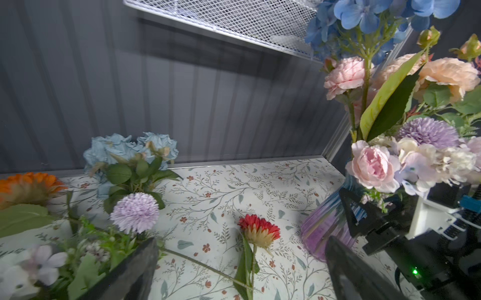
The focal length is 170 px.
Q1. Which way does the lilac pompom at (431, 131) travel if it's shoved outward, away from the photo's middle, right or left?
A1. right

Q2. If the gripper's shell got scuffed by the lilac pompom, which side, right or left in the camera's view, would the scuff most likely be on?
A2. right

